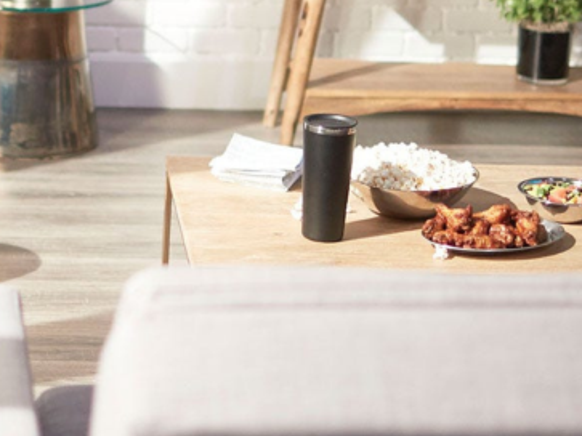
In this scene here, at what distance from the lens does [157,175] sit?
3.90 m

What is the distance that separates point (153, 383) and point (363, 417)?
112 millimetres

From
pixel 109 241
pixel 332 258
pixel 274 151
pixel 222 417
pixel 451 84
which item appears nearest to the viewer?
pixel 222 417

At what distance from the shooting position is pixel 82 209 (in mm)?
3563

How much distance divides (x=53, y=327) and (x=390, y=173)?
81 cm

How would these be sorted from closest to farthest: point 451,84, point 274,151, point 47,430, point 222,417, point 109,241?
point 222,417 → point 47,430 → point 274,151 → point 109,241 → point 451,84

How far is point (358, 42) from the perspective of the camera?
468cm

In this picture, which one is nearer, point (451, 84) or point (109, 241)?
point (109, 241)

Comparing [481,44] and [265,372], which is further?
[481,44]

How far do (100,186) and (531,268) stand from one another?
1.78 metres

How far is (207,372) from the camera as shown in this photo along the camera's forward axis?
74cm

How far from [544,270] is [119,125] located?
2404 mm

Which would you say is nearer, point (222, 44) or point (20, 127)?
point (20, 127)

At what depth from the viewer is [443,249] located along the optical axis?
7.29 feet

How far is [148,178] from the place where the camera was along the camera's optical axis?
386cm

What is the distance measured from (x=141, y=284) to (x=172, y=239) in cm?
276

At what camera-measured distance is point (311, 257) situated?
7.19 ft

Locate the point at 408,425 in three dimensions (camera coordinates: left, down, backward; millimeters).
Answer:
(-61, 109, -760)

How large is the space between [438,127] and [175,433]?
390 cm

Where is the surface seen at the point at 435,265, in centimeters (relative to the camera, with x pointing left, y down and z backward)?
(-22, 7, -219)

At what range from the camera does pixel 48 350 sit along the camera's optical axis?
2713 millimetres

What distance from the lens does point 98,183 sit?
3.78m

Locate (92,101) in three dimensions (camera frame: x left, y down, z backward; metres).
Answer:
(0.57, -0.33, -4.06)
